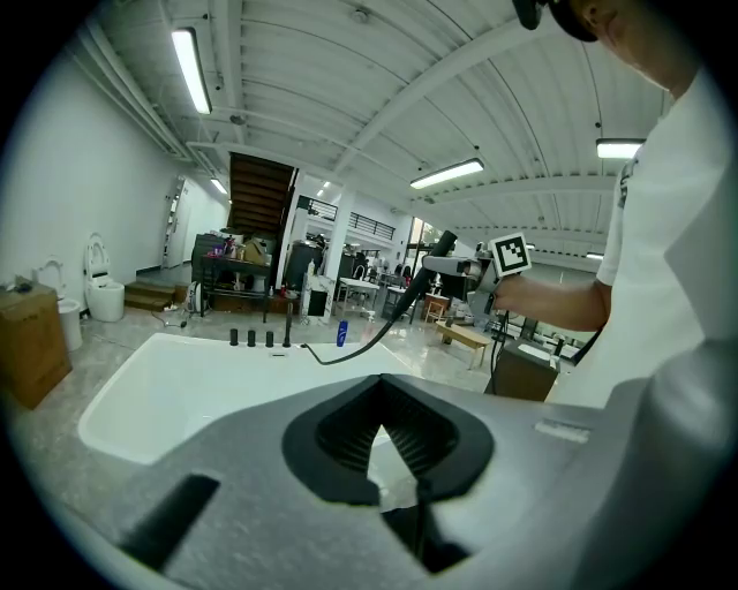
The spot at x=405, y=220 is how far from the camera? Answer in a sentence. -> The spot at x=405, y=220 has a depth from the camera of 6.1m.
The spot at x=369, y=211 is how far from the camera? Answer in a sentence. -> The spot at x=369, y=211 has a depth from the camera of 6.0m.
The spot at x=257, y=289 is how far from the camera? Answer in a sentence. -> The spot at x=257, y=289 has a depth from the camera of 2.8m.
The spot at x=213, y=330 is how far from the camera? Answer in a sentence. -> The spot at x=213, y=330 has a depth from the camera of 1.7m.
